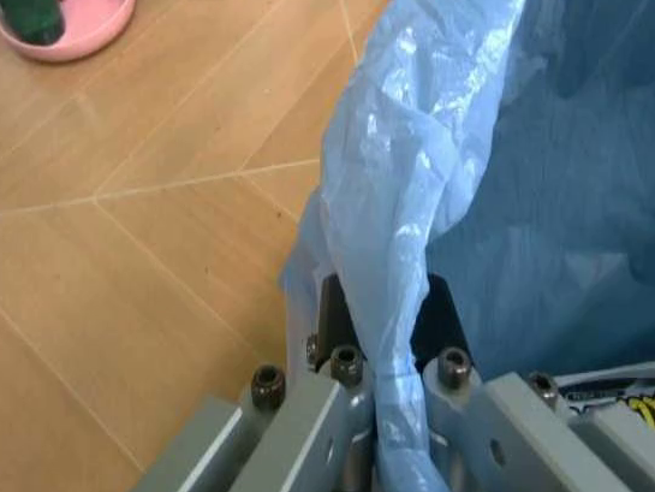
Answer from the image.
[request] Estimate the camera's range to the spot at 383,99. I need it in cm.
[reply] Estimated at 9.6 centimeters.
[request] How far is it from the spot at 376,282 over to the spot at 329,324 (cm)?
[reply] About 2.1 centimeters, straight-line.
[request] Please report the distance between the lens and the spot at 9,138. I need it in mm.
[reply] That's 567 millimeters.
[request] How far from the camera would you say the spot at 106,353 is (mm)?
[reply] The spot at 106,353 sits about 440 millimeters away.
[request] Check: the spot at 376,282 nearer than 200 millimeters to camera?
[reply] yes
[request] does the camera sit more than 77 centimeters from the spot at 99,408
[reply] no
